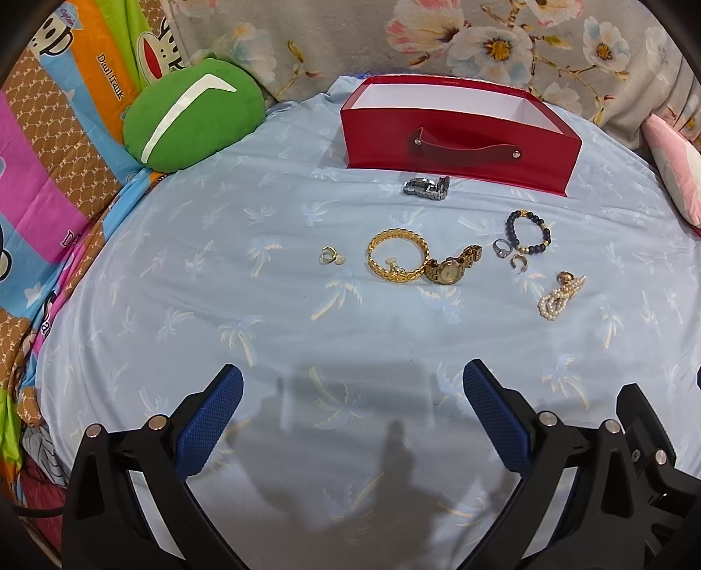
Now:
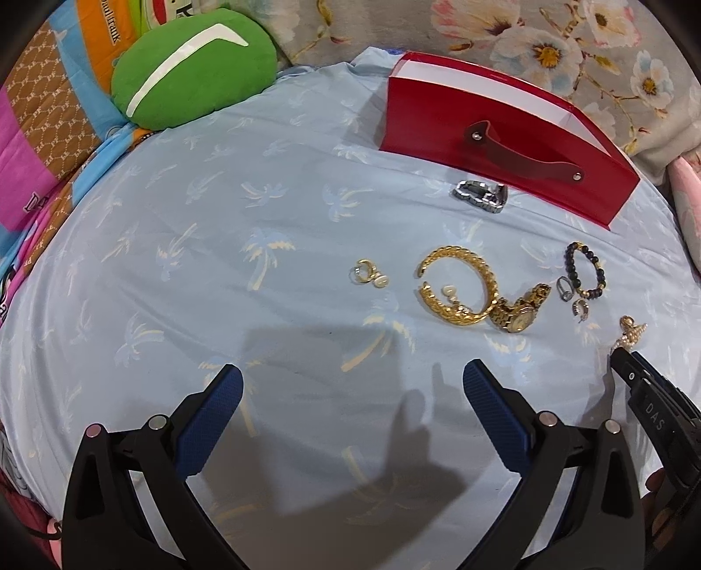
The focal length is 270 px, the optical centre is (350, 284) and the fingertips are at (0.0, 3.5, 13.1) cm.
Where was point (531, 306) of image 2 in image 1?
[457, 261]
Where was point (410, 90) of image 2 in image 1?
[356, 117]
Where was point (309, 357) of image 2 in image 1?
[289, 313]
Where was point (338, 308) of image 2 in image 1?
[310, 280]
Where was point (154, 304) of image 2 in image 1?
[185, 297]
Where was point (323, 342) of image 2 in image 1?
[299, 302]
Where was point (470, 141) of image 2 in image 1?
[413, 147]
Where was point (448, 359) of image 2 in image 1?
[387, 305]
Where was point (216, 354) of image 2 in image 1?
[229, 320]
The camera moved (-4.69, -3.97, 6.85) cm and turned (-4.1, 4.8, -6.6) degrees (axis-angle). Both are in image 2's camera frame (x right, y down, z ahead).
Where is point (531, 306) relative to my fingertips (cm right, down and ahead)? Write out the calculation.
In image 1: (457, 261)
Lens distortion: too large to triangulate
Depth ≈ 14.7 cm
Right of the camera ≈ 11.8 cm
Down from the camera ≈ 1.4 cm
From the fingertips = (right, down, depth) - fingertips = (11.8, 1.4, 14.7) - (0.0, 3.5, 13.1) = (11.8, -2.1, 1.6) cm
Between the fingers? no
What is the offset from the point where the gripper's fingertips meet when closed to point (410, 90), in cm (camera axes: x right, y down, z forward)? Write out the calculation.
In image 1: (356, 117)
Lens distortion: too large to triangulate
Depth ≈ 20.3 cm
Right of the camera ≈ 5.7 cm
Down from the camera ≈ -18.4 cm
From the fingertips = (right, down, depth) - fingertips = (5.7, -18.4, 20.3) - (0.0, 3.5, 13.1) = (5.7, -21.9, 7.2) cm
Between the fingers? no
